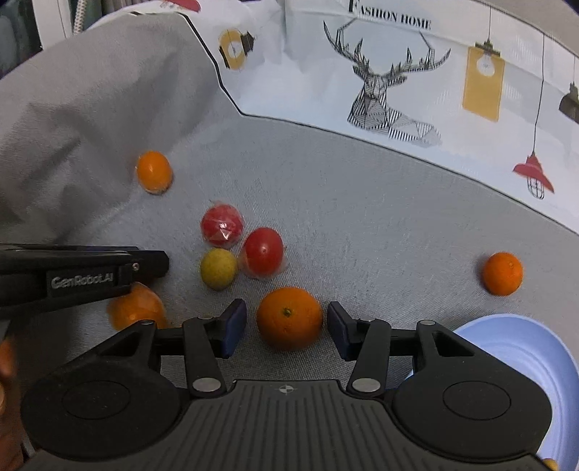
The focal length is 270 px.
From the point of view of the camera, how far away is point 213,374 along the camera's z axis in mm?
62

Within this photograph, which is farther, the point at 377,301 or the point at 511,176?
the point at 511,176

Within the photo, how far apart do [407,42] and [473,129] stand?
0.516ft

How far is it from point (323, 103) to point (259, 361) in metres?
0.324

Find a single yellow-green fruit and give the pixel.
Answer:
(218, 268)

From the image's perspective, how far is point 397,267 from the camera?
0.624 ft

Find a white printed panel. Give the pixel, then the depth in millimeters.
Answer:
[380,73], 315 millimeters

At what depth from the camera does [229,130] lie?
302 millimetres

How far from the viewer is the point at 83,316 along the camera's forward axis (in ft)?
0.533

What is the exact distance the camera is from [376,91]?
0.319 meters

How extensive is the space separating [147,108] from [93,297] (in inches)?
8.31

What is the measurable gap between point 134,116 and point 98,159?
0.055 metres

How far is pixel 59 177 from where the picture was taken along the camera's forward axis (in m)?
0.165

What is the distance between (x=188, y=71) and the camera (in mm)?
245

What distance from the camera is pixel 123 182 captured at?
9.00 inches

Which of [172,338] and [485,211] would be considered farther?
[485,211]

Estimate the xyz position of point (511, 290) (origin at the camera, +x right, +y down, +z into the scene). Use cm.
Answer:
(17.9, 3.7, 15.9)

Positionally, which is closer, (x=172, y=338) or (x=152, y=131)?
(x=172, y=338)

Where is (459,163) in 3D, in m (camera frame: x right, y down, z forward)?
(0.203, -0.094, 0.265)
